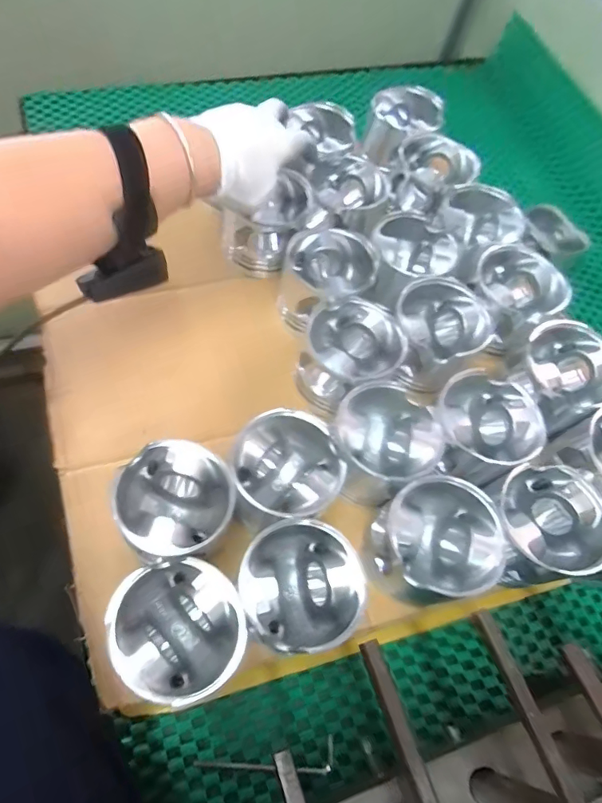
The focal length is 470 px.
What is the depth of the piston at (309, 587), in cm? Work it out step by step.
Endpoints: (304, 519), (303, 654)
Real size ≈ 10.0 cm
Size in the image = √((304 - 303)² + (654 - 519)²) = 135 px
Depth = focal length · real size / size in the image = 470 · 10.0 / 135 = 34.8 cm
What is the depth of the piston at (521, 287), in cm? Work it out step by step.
Endpoints: (491, 247), (535, 327)
Real size ≈ 9.5 cm
Size in the image = √((535 - 491)² + (327 - 247)²) = 91 px
Depth = focal length · real size / size in the image = 470 · 9.5 / 91 = 49.1 cm
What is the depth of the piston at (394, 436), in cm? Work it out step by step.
Endpoints: (379, 382), (379, 505)
Real size ≈ 10.8 cm
Size in the image = 505 - 382 = 123 px
Depth = focal length · real size / size in the image = 470 · 10.8 / 123 = 41.3 cm
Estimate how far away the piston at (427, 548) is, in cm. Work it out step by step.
Endpoints: (363, 549), (511, 549)
Real size ≈ 11.8 cm
Size in the image = 511 - 363 = 148 px
Depth = focal length · real size / size in the image = 470 · 11.8 / 148 = 37.5 cm
